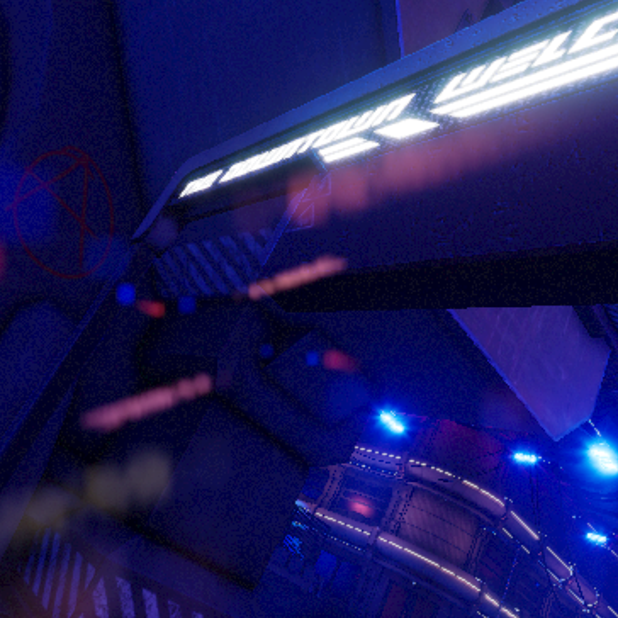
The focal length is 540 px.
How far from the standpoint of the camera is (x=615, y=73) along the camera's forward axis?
2215 millimetres

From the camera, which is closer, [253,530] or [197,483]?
[197,483]

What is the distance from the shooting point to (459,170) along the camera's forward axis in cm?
233

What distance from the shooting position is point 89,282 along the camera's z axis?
25.8 feet

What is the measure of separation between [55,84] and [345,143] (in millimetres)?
6280

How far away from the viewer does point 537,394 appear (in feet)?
21.4

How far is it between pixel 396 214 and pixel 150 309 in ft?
22.6

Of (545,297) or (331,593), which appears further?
(331,593)

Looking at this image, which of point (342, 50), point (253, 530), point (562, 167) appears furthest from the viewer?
point (253, 530)

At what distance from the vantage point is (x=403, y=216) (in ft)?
7.77

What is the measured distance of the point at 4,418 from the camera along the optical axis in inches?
231

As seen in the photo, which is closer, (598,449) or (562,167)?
(562,167)

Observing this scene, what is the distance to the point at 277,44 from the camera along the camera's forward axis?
5.95 metres

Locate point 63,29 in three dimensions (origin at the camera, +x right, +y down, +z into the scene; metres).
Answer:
(-3.63, -4.10, 7.73)

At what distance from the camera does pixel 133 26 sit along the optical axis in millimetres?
7933

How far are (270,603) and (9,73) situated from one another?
20.3 metres

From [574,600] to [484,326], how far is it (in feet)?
134

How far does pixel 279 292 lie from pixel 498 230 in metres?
1.16

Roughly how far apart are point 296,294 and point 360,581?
31.2 metres

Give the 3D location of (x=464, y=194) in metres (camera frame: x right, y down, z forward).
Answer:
(0.58, -0.43, 2.21)

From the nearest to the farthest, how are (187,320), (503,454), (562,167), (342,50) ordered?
(562,167) < (342,50) < (187,320) < (503,454)

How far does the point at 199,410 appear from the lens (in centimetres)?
699

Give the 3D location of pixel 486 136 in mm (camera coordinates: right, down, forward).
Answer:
(696, -690, 2358)
